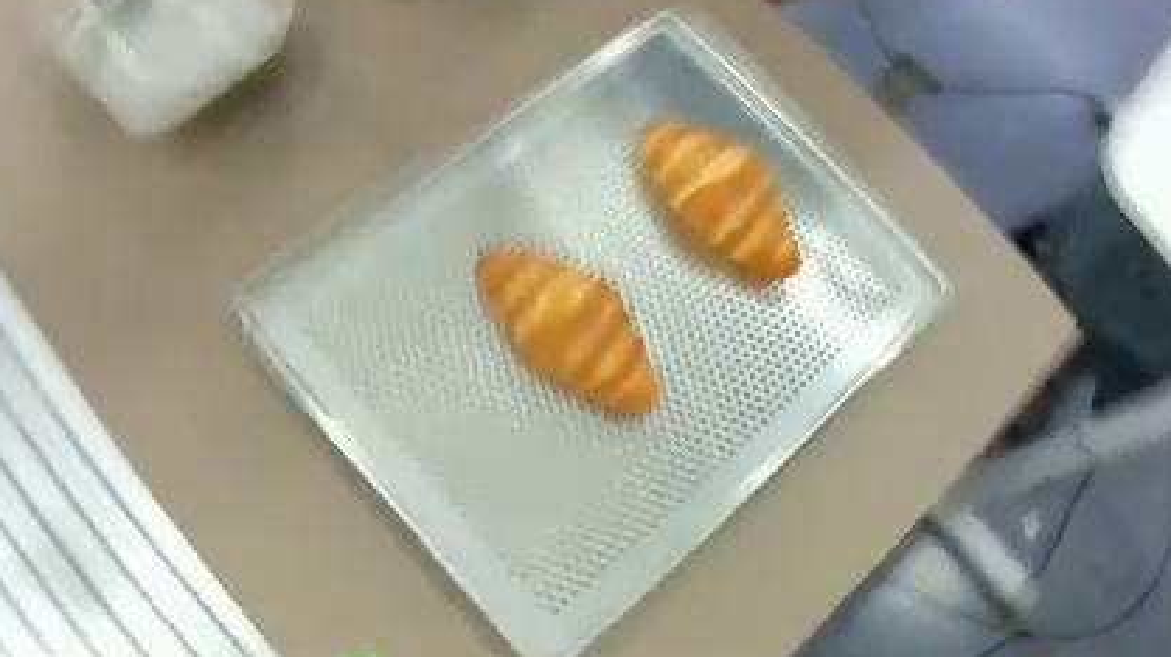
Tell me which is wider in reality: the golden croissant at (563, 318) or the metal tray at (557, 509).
The metal tray
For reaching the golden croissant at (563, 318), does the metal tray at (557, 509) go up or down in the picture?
Up
